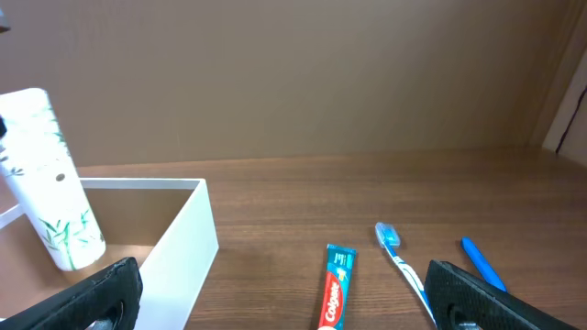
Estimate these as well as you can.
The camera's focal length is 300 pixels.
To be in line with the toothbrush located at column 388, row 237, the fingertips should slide 12.1 cm to the right.
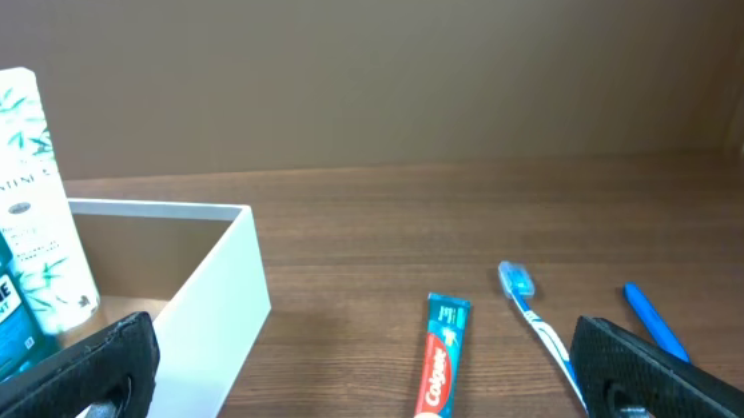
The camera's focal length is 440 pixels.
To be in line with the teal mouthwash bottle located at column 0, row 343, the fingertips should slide 23.1 cm to the left.
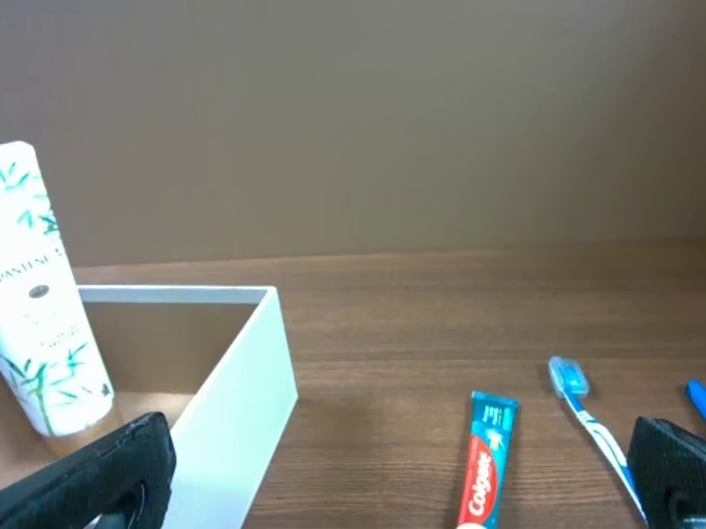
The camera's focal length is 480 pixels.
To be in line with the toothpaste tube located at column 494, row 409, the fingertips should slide 5.8 cm to the right.
